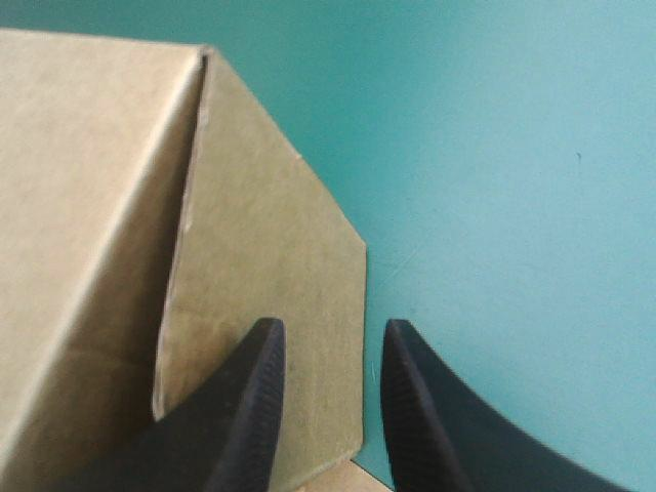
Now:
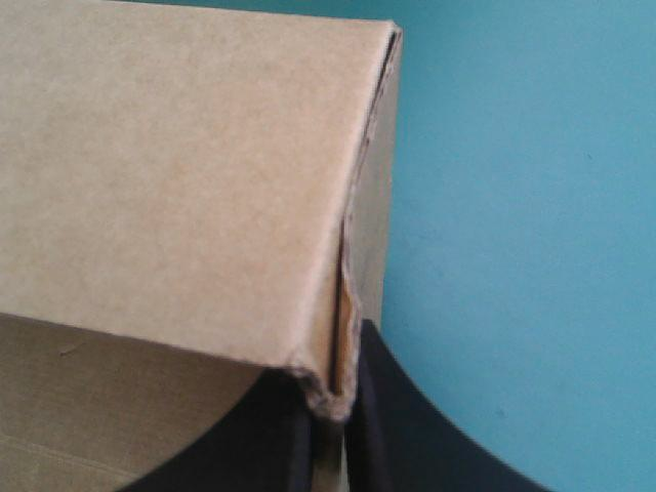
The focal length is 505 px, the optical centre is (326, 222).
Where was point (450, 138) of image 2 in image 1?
[419, 154]
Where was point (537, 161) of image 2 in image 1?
[522, 174]
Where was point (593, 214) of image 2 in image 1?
[594, 234]
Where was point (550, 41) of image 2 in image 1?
[532, 32]
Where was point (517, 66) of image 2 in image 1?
[493, 64]
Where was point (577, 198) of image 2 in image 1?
[573, 215]
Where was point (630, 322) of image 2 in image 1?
[648, 367]
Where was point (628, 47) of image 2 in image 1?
[626, 31]
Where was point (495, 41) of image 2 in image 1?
[467, 38]
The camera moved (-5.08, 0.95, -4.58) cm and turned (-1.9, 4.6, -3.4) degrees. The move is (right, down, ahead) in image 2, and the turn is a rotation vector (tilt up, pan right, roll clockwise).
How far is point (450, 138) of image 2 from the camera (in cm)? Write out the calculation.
Same point in image 1: (419, 154)
Lens distortion: small
Corrected for the turn = (419, 154) rotated by (1.9, -4.6, 3.4) degrees = (382, 142)
Disparity in x = 382 − 450 = -68 px
Pixels from centre = 382 − 326 = 56 px
Depth = (focal length × move right − pixels from centre × move ahead) / disparity = (505 × (-5.08) − 56 × (-4.58)) / (-68) = (-2565.4 − (-256.48)) / (-68) = -2308.92 / (-68) = 34.0 cm
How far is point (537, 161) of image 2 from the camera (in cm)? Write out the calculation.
Same point in image 1: (522, 174)
Lens distortion: small
Corrected for the turn = (522, 174) rotated by (1.9, -4.6, 3.4) degrees = (480, 169)
Disparity in x = 480 − 537 = -57 px
Pixels from centre = 480 − 326 = 154 px
Depth = (focal length × move right − pixels from centre × move ahead) / disparity = (505 × (-5.08) − 154 × (-4.58)) / (-57) = (-2565.4 − (-705.32)) / (-57) = -1860.08 / (-57) = 32.6 cm
